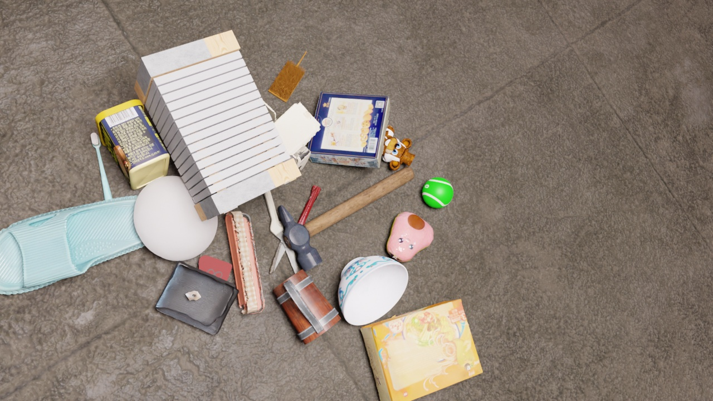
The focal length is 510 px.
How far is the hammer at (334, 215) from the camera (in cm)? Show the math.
Opposite edges: (279, 219), (413, 176)
Real span across the line of sight ≈ 28.0 cm
Span in the image = sqrt((413 - 279)^2 + (219 - 176)^2) = 141 px
Distance from the camera = focal length * real span / span in the image = 510 * 28.0 / 141 = 101.3 cm
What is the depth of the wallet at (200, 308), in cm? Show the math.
Opposite edges: (166, 284), (228, 311)
Real span across the line of sight ≈ 11.4 cm
Span in the image = sqrt((228 - 166)^2 + (311 - 284)^2) = 68 px
Distance from the camera = focal length * real span / span in the image = 510 * 11.4 / 68 = 85.5 cm
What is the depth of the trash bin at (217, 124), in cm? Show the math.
Opposite edges: (176, 46), (250, 200)
Real span across the line of sight ≈ 27.5 cm
Span in the image = sqrt((250 - 176)^2 + (200 - 46)^2) = 171 px
Distance from the camera = focal length * real span / span in the image = 510 * 27.5 / 171 = 82.0 cm
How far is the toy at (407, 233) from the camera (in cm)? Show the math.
Opposite edges: (421, 217), (392, 257)
Real span across the line of sight ≈ 10.0 cm
Span in the image = sqrt((421 - 392)^2 + (257 - 217)^2) = 49 px
Distance from the camera = focal length * real span / span in the image = 510 * 10.0 / 49 = 104.1 cm
